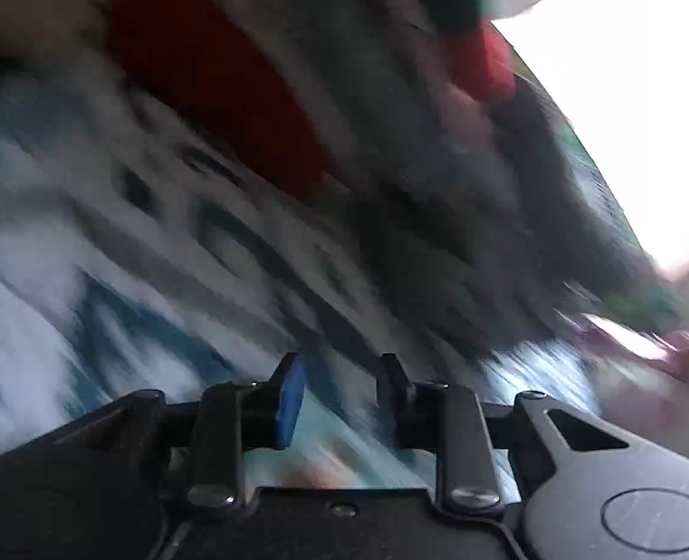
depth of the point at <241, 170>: 238 mm
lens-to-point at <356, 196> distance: 331 mm
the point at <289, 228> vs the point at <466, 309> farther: the point at <466, 309>
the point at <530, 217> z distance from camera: 309 mm
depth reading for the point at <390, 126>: 261 mm
